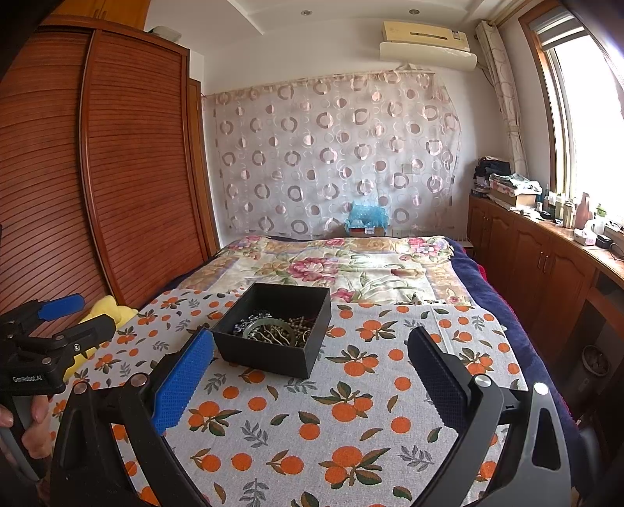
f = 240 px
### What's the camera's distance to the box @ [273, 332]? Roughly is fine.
1 ft

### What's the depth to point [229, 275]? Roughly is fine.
4 ft

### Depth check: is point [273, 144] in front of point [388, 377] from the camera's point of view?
no

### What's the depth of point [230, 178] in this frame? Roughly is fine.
7 ft

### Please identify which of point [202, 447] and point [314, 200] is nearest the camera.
point [202, 447]

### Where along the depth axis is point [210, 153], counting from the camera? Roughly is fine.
7 ft

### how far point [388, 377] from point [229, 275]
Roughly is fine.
3 ft

